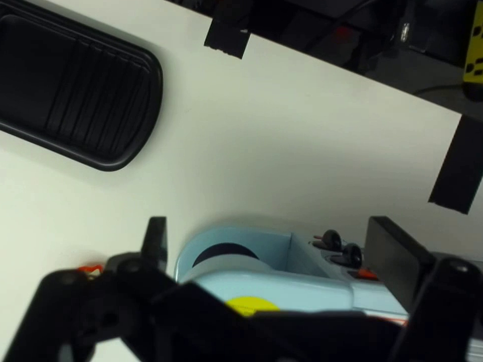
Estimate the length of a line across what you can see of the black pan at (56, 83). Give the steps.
Real span ≈ 15.8 cm
Opposite edges: (30, 142), (78, 23)
Span in pixels = √((78 - 30)² + (142 - 23)²) = 128 px
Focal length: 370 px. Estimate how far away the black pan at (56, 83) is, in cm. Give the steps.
Depth = focal length × real span / span in pixels = 370 × 15.8 / 128 = 45.7 cm
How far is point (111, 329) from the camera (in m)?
0.115
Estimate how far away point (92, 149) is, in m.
0.471
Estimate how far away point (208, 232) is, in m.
0.467
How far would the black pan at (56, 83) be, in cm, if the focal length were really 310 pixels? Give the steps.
Depth = focal length × real span / span in pixels = 310 × 15.8 / 128 = 38.3 cm
